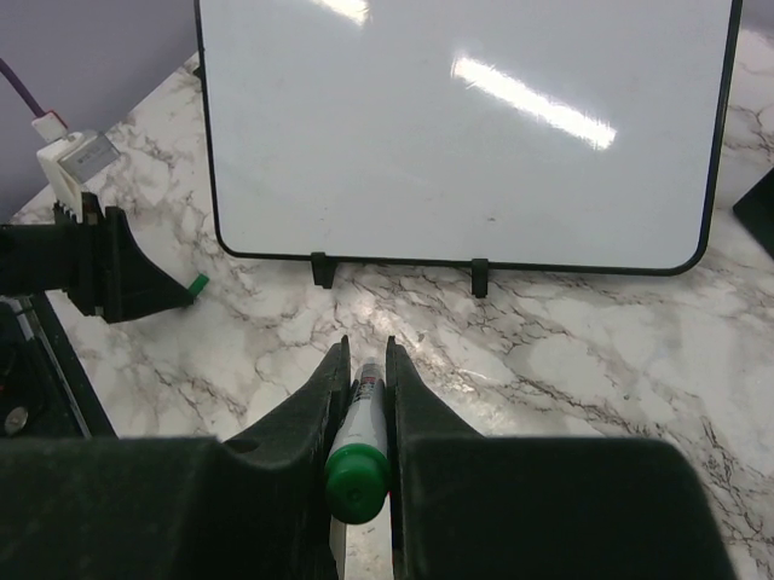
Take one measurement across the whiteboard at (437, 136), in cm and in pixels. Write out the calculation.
True size: about 41.6 cm
Edges: (208, 136), (721, 136)
Apparent size = 721 - 208 = 513 px
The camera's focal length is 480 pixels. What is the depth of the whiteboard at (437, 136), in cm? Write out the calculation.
Depth = focal length * true size / apparent size = 480 * 41.6 / 513 = 38.9 cm
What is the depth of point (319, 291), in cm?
46.5
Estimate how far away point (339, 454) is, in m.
0.08
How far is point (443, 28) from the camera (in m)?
0.36
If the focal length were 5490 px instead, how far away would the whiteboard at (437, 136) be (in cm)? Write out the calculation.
Depth = focal length * true size / apparent size = 5490 * 41.6 / 513 = 445.2 cm
